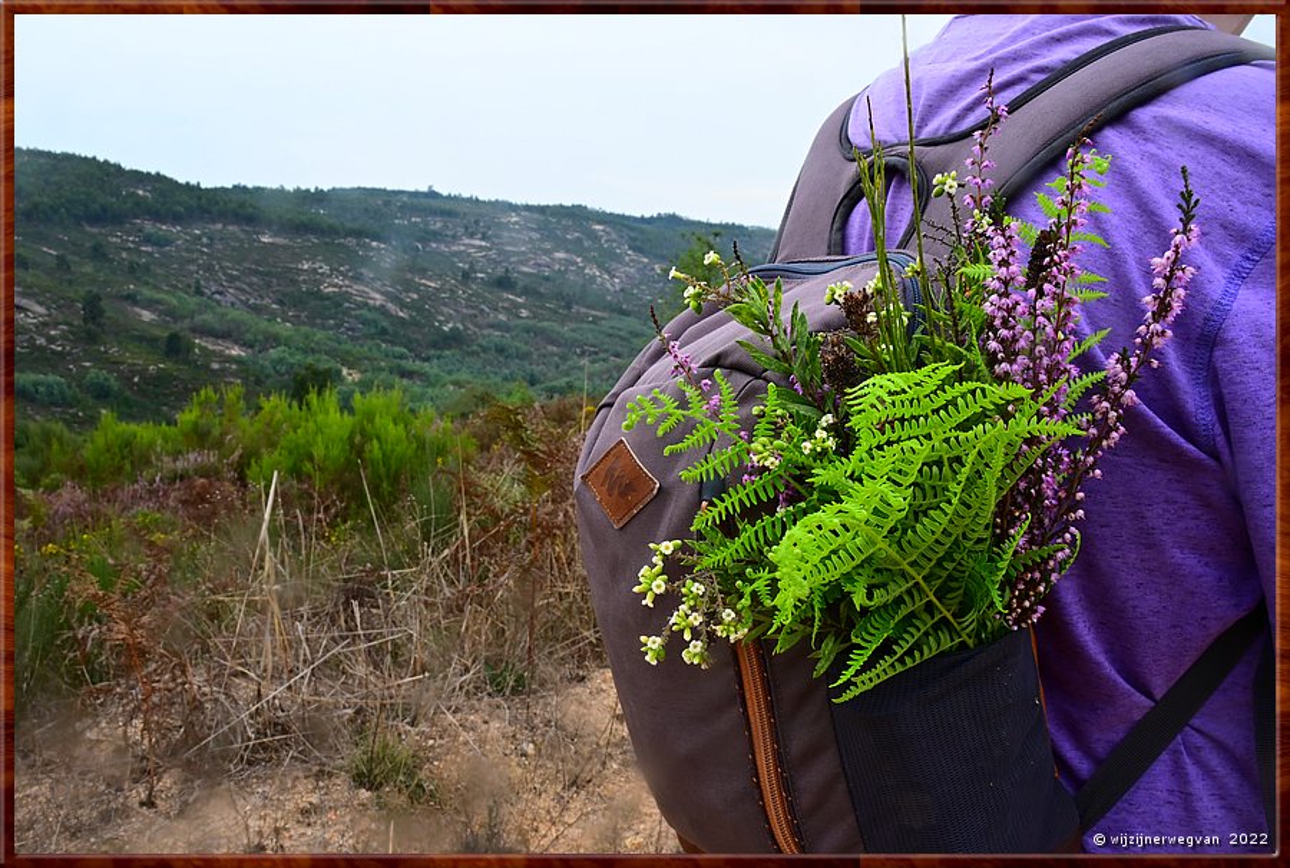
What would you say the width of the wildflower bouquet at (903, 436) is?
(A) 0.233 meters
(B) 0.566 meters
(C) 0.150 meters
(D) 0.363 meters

A

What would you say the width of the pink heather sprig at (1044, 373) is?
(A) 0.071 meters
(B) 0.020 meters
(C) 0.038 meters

C

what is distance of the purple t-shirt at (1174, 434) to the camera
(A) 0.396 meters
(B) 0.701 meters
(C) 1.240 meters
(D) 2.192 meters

B

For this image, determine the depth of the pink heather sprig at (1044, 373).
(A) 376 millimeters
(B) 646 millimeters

B

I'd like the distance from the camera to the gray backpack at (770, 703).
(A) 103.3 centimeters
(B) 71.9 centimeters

B

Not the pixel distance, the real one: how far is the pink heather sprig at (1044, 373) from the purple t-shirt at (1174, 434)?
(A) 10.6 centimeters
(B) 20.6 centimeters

A

